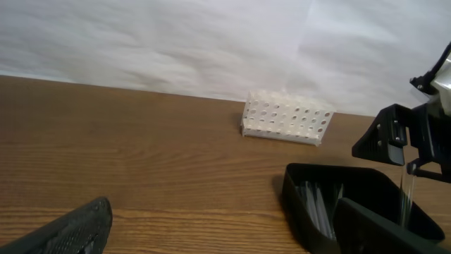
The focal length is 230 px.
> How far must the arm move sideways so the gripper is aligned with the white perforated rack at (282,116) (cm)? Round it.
Right: 11 centimeters.
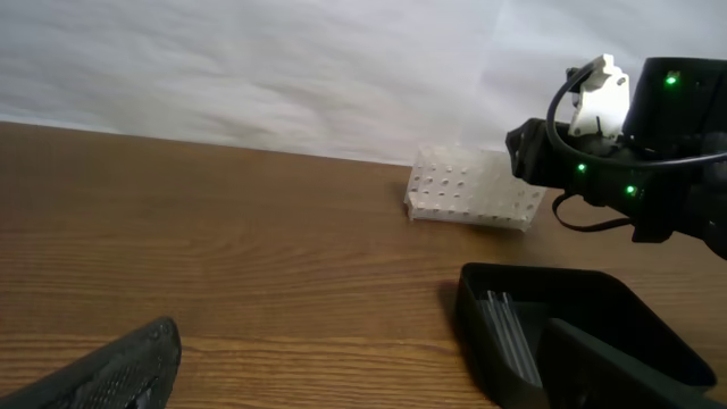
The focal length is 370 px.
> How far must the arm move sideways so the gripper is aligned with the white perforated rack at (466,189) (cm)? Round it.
Right: 12 centimeters.
